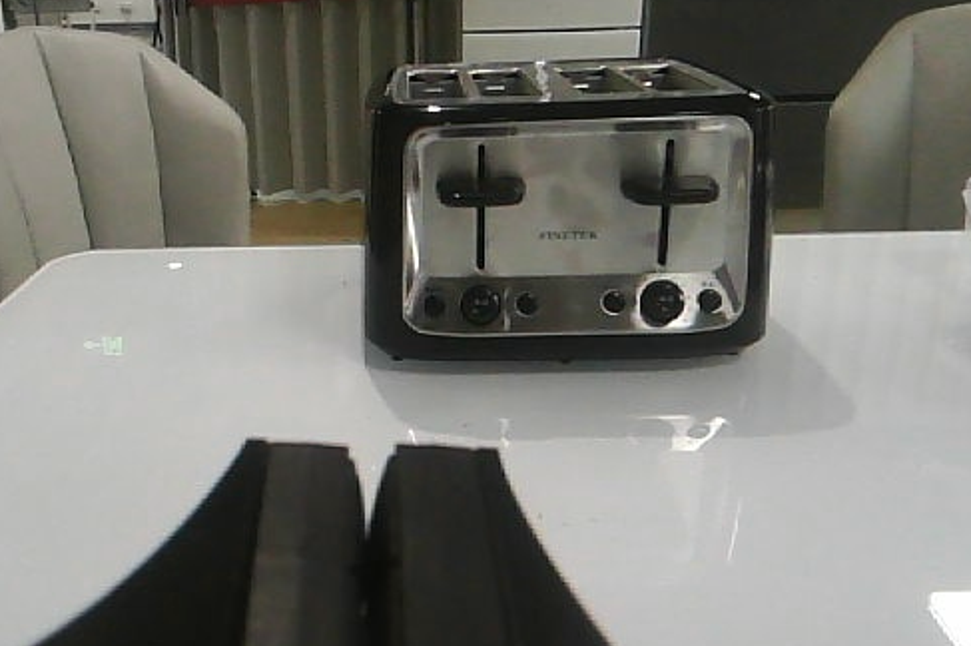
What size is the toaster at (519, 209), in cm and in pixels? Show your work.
Real size ≈ 25.3 cm
Edges: (367, 209), (768, 209)
Apparent size = 768 - 367 = 401 px
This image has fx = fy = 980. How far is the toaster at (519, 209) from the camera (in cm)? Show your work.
Distance = focal length × real size / apparent size = 980 × 25.3 / 401 = 61.8 cm
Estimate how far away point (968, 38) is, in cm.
164.0
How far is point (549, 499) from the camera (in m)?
0.496
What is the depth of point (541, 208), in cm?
62.2
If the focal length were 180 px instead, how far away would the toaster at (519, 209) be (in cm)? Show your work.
Distance = focal length × real size / apparent size = 180 × 25.3 / 401 = 11.4 cm
